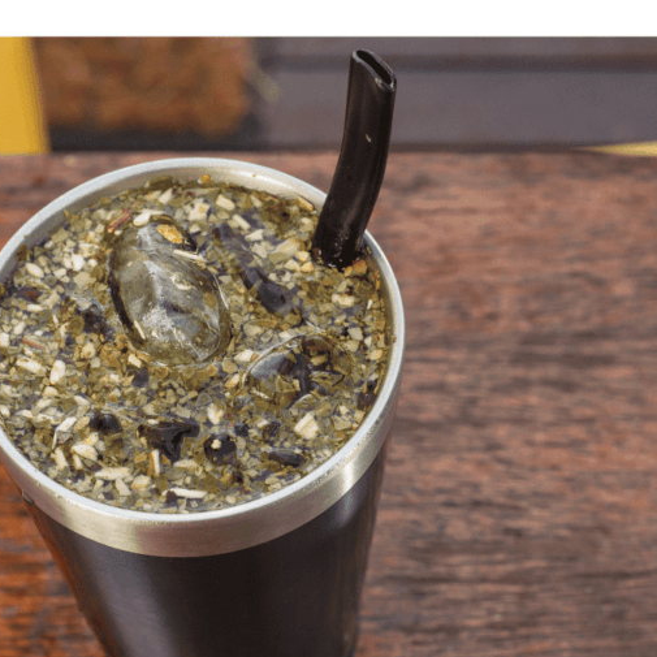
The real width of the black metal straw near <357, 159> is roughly 0.01 m.
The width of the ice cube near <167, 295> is 0.02 m.
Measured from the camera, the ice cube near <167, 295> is 0.28 m away.
